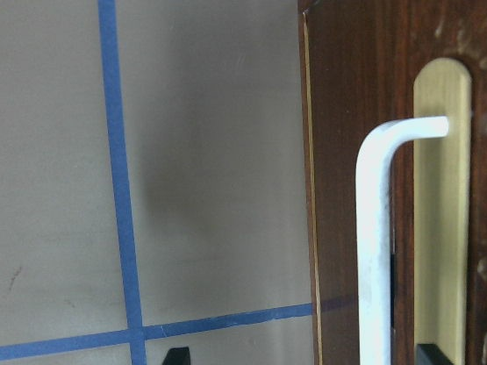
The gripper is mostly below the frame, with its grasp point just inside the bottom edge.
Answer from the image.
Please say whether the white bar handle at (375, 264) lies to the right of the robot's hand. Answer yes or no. Yes.
